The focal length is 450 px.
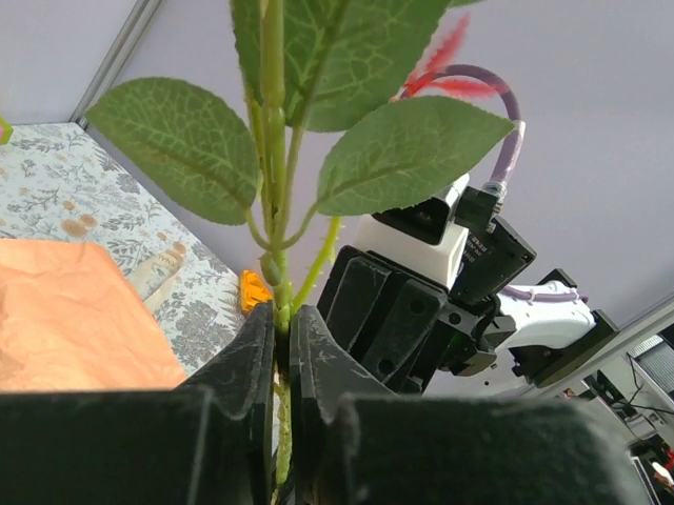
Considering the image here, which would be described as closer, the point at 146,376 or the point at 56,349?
the point at 56,349

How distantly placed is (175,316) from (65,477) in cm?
72.1

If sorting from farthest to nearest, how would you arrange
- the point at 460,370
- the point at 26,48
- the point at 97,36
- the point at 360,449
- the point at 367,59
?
the point at 97,36 → the point at 26,48 → the point at 460,370 → the point at 367,59 → the point at 360,449

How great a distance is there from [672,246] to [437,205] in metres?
0.689

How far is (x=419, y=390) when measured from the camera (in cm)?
24.6

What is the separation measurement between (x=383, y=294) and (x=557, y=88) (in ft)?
2.008

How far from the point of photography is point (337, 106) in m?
0.092

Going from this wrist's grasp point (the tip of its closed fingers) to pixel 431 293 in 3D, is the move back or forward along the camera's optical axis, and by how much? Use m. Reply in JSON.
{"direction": "forward", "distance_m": 0.076}

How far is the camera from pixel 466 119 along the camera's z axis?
10.0 cm

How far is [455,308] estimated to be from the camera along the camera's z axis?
0.783ft

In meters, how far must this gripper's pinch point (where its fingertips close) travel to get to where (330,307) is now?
0.086

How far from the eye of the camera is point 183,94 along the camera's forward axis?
8.9 cm

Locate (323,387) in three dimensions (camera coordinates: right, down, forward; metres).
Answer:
(-0.002, 0.023, 0.078)

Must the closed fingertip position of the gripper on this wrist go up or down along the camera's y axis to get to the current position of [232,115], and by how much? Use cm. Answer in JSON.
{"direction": "up", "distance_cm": 4.9}

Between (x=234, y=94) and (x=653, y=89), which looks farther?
(x=234, y=94)

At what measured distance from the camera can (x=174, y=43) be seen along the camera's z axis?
0.831 meters

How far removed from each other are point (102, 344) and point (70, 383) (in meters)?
0.070

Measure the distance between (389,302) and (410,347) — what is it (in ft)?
0.080

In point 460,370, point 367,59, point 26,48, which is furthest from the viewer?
point 26,48

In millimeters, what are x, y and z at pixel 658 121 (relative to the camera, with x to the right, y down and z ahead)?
(457, -187, 688)

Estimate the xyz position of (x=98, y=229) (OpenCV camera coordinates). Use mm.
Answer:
(-393, -37, 711)

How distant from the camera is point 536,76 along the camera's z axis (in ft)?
2.286

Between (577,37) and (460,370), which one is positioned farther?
(577,37)

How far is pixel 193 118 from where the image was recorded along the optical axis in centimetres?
9.2

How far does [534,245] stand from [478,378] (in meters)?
0.286

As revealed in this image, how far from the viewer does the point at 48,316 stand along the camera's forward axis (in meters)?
0.503

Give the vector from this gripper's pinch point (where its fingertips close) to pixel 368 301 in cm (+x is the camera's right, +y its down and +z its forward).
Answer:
(3.1, 0.4, 8.1)
